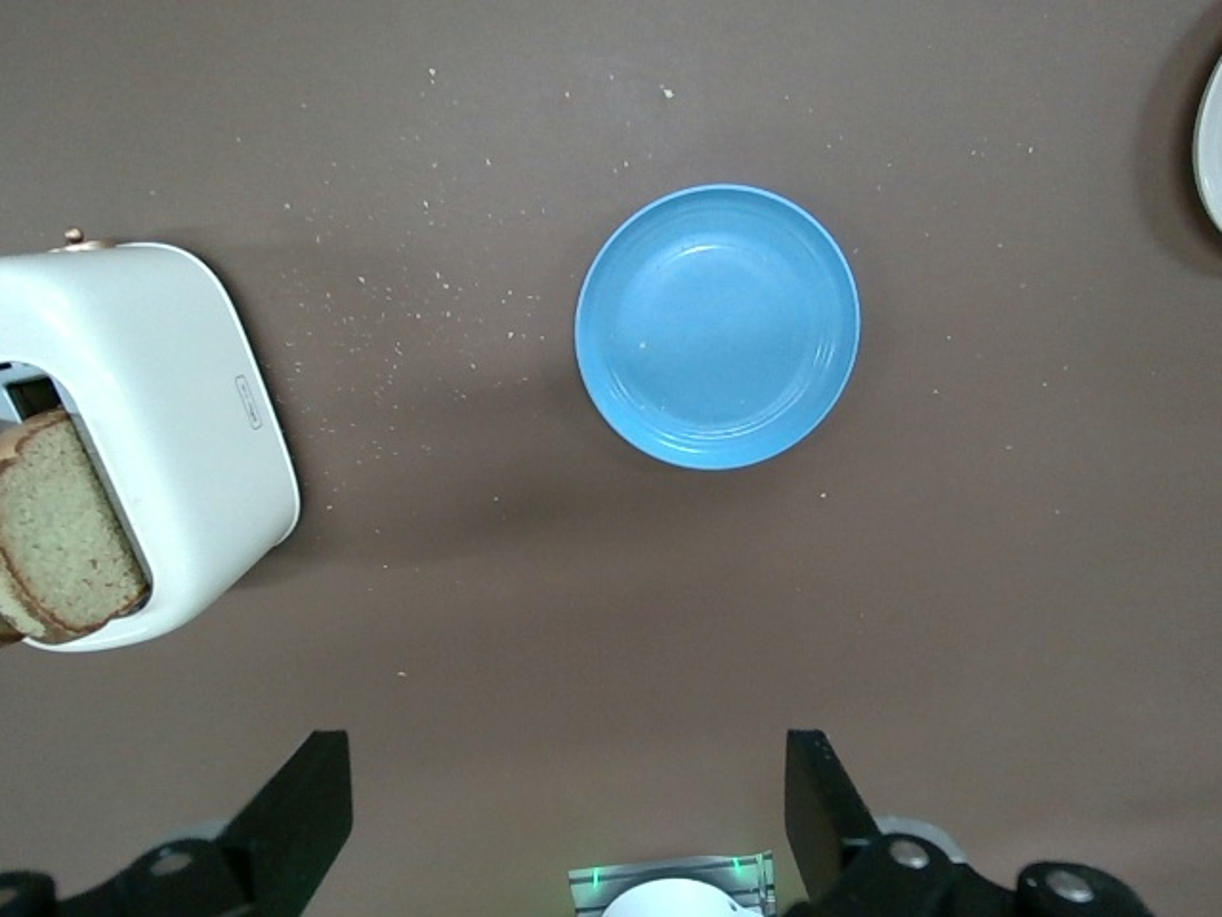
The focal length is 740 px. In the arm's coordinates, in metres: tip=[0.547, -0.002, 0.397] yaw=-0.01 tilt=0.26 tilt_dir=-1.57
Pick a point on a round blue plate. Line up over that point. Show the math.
Round blue plate: pixel (718, 316)
Spot straight below the gripper: (601, 366)
Offset right in the image ≈ 0.085 m
Offset up in the image ≈ 0.034 m
Image right, in the arm's axes = (cos(yaw), sin(yaw)) = (cos(-0.01), sin(-0.01)) = (1.000, -0.010)
Image up, in the arm's axes = (-sin(yaw), cos(yaw)) = (0.010, 1.000)
Move = offset right * image right + offset up * image up = 0.085 * (1.000, -0.010) + 0.034 * (0.010, 1.000) = (0.085, 0.033) m
Goal = tip + move = (0.547, -0.002) + (0.085, 0.033) = (0.632, 0.031) m
Distance to move = sqrt(0.085^2 + 0.033^2) = 0.091 m
Already lined up (within 0.02 m)? 0.091 >= 0.02, so no
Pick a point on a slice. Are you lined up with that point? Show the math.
Slice: pixel (69, 568)
Spot straight below the gripper: (601, 366)
Offset right in the image ≈ -0.266 m
Offset up in the image ≈ -0.057 m
Image right, in the arm's axes = (cos(yaw), sin(yaw)) = (cos(-0.01), sin(-0.01)) = (1.000, -0.010)
Image up, in the arm's axes = (-sin(yaw), cos(yaw)) = (0.010, 1.000)
Move = offset right * image right + offset up * image up = -0.266 * (1.000, -0.010) + (-0.057) * (0.010, 1.000) = (-0.267, -0.054) m
Goal = tip + move = (0.547, -0.002) + (-0.267, -0.054) = (0.280, -0.056) m
Distance to move = sqrt((-0.267)^2 + (-0.054)^2) = 0.272 m
Lined up (within 0.02 m)? 0.272 >= 0.02, so no
